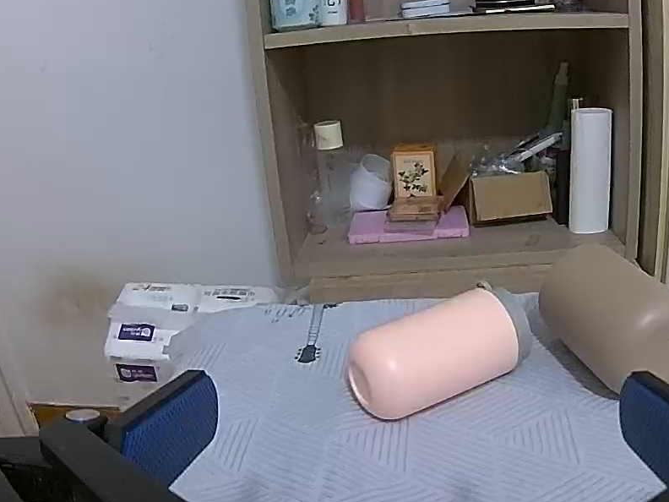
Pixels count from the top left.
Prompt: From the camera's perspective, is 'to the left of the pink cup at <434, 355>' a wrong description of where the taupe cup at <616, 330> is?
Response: yes

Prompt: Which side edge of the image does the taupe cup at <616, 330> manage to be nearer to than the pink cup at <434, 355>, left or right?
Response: right

